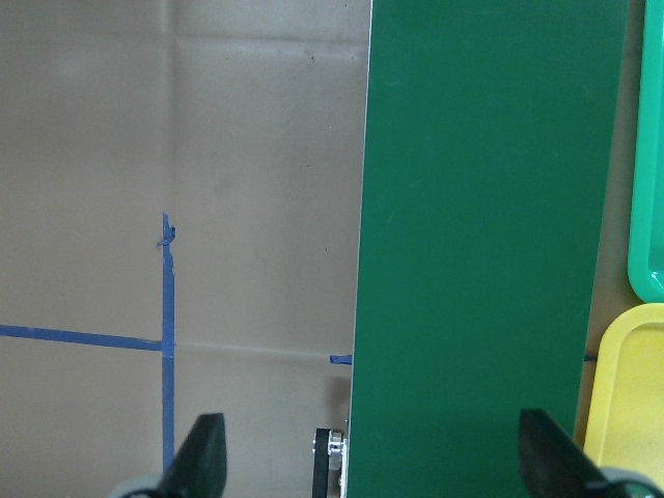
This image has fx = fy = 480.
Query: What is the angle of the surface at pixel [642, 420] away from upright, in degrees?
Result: 89
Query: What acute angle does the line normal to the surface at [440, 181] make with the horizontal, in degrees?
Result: 89
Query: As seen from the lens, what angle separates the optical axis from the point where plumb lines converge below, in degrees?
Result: 11
